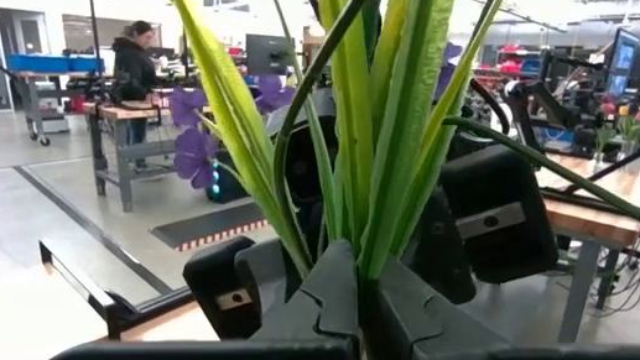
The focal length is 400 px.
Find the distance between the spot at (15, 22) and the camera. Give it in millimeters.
About 4582 millimeters
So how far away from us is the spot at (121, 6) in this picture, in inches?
About 166.1 inches
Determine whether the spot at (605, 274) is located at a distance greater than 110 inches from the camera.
Nope
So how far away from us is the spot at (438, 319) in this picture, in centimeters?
About 6.5 centimeters
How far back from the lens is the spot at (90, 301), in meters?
About 0.418 meters
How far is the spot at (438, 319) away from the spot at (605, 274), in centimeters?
About 262.7 centimeters
